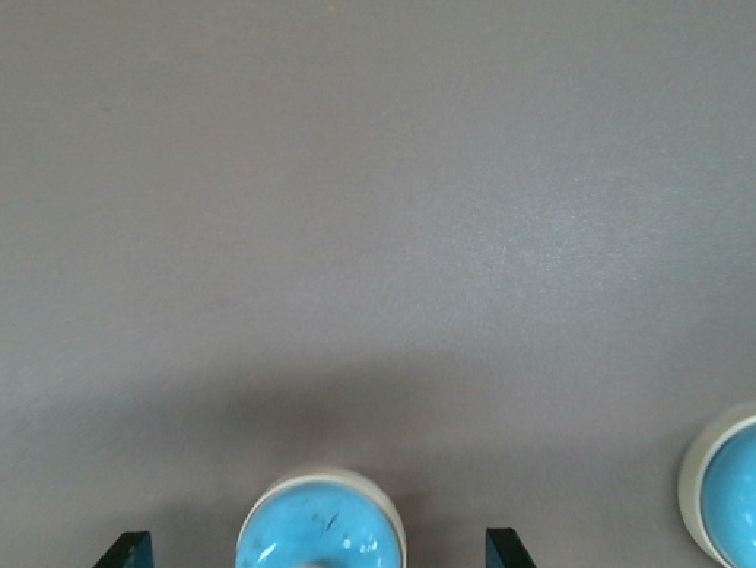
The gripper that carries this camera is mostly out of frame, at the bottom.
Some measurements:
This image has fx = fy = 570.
1. Q: how far are the fingertips from the blue bell? Report lengths in cm. Roughly is fine.
2 centimetres
